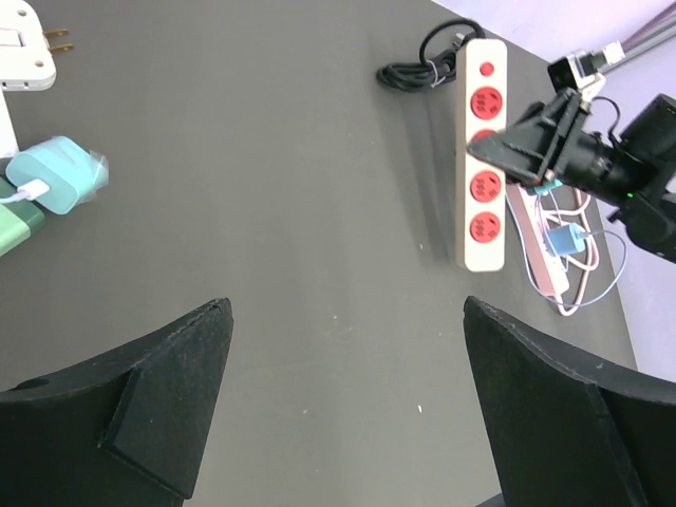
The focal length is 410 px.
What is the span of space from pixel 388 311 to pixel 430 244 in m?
0.113

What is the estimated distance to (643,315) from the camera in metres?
0.788

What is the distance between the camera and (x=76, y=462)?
0.218 feet

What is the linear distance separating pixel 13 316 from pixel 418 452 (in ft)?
1.242

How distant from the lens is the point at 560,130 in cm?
42.8

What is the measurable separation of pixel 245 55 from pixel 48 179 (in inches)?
9.40

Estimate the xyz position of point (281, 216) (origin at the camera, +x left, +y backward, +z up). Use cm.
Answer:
(6.0, -40.2, 3.7)

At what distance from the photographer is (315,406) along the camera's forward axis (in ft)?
1.239

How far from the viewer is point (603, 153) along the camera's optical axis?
451 millimetres

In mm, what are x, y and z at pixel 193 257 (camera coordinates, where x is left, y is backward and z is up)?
(125, -345, -2)

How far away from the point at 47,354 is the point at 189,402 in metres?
0.228

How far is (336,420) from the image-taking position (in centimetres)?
38.6

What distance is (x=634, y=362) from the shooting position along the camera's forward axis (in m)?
0.763

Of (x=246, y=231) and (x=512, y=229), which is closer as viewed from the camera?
(x=246, y=231)

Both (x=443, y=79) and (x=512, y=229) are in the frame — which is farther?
(x=512, y=229)

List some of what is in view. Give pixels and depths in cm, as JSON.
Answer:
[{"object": "blue charger", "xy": [560, 241], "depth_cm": 59.8}, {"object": "strip", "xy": [471, 186], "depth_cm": 45.0}, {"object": "green plug", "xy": [13, 226], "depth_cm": 25.8}, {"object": "teal charger", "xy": [58, 174], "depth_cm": 26.4}, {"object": "white adapter", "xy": [21, 54], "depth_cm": 29.2}]

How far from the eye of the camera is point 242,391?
0.343m

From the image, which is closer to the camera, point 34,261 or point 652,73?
point 34,261
